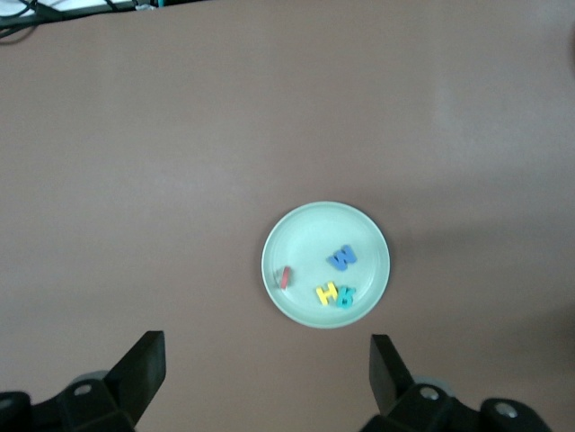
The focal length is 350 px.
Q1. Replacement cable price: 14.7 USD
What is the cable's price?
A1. The replacement cable costs 14.7 USD.

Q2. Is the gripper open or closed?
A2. The gripper is open.

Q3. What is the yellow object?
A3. A letter H

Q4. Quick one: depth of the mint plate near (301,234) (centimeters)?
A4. 56.1 cm

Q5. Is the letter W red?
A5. No, the letter W is blue.

